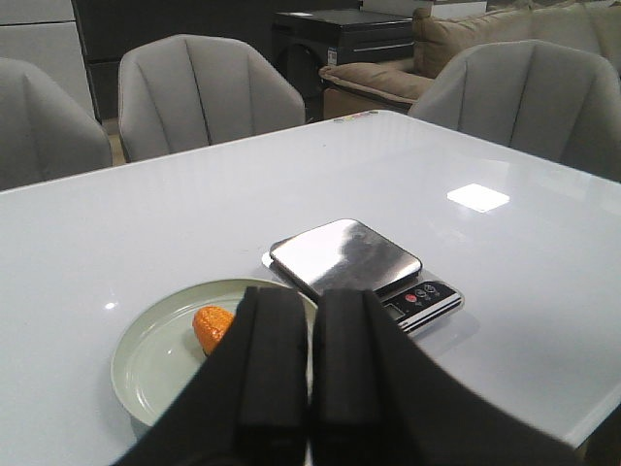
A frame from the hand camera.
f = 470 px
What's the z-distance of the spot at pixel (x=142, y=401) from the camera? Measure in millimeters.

400 mm

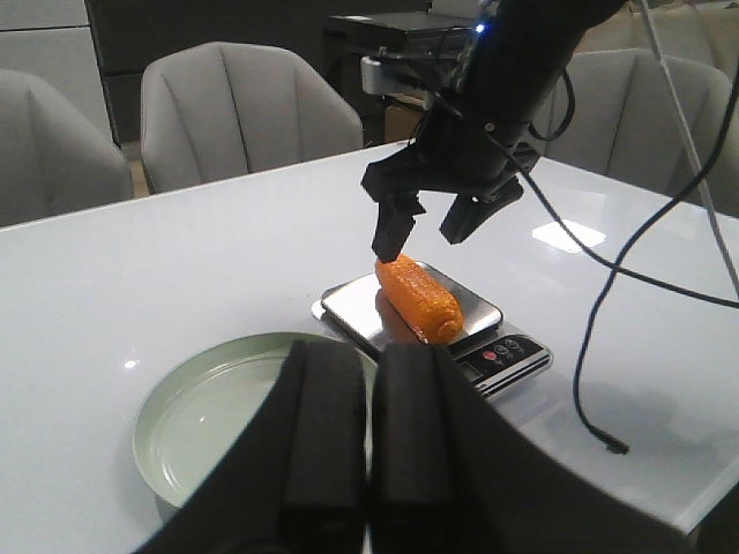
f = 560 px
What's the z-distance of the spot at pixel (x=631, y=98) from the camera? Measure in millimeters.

1169 mm

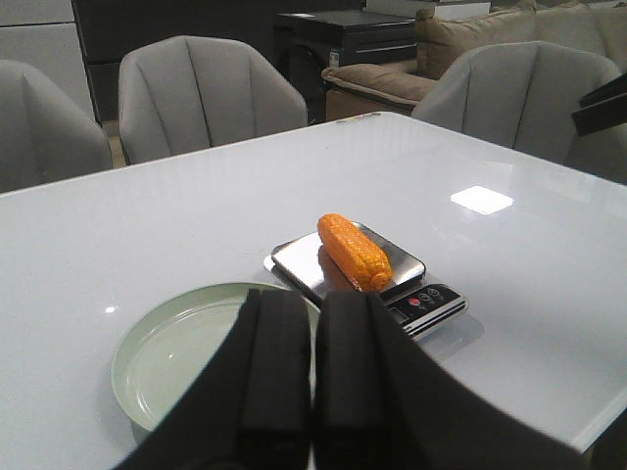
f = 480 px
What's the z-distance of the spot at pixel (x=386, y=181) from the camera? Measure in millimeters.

832 mm

